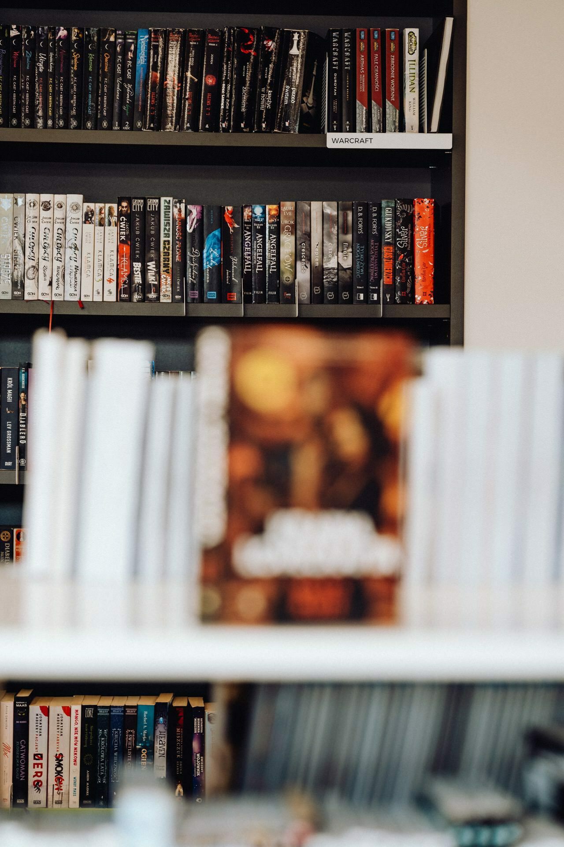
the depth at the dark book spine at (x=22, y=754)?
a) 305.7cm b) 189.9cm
b
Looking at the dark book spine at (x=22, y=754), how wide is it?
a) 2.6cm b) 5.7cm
a
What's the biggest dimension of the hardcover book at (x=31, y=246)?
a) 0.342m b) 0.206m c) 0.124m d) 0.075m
b
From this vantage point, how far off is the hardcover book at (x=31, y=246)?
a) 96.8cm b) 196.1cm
b
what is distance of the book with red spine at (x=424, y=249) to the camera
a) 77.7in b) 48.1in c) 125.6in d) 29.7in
a
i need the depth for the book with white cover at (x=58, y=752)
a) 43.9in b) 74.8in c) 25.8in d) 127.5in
b
